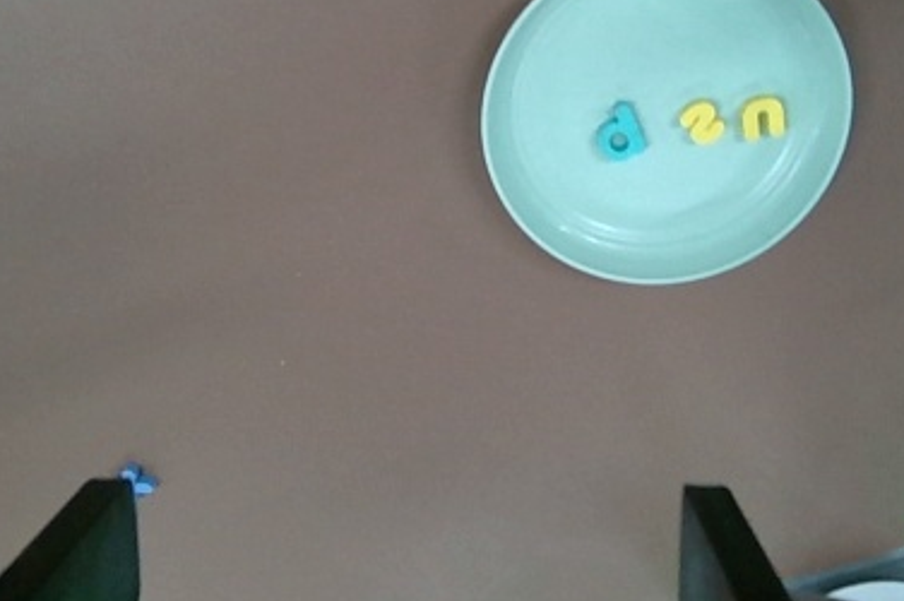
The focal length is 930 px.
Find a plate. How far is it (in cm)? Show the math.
Position in the image: (667, 20)
Endpoints: (482, 111), (852, 111)
Span in the image = 852 − 482 = 370 px
Physical span ≈ 19.8 cm
Distance = focal length × physical span ÷ span in the image = 930 × 19.8 ÷ 370 = 49.8 cm
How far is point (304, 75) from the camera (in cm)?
51.7
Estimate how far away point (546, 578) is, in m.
0.673
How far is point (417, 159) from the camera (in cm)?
53.7
